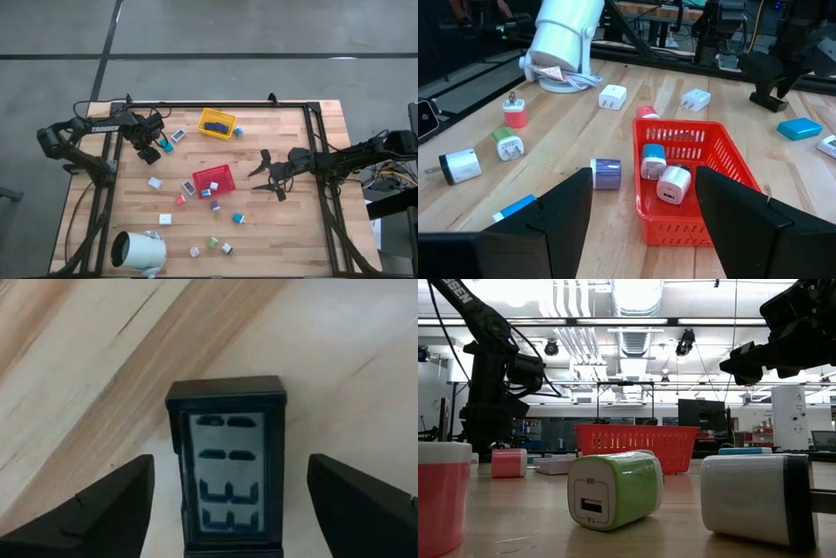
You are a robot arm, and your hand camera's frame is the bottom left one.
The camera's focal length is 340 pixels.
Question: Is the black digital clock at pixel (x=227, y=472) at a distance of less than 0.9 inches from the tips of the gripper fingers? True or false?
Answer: True

